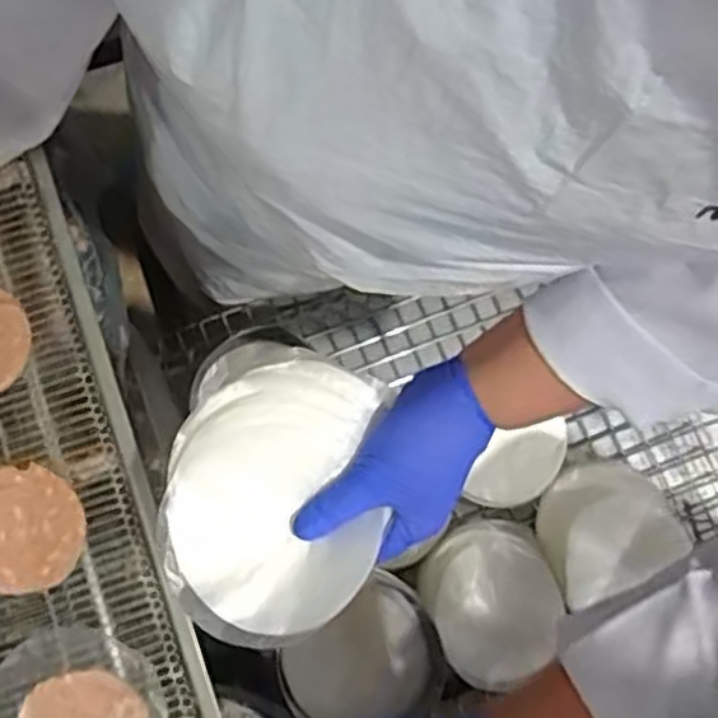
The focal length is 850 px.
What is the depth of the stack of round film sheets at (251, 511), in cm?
49.2
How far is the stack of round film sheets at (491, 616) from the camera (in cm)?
79.9
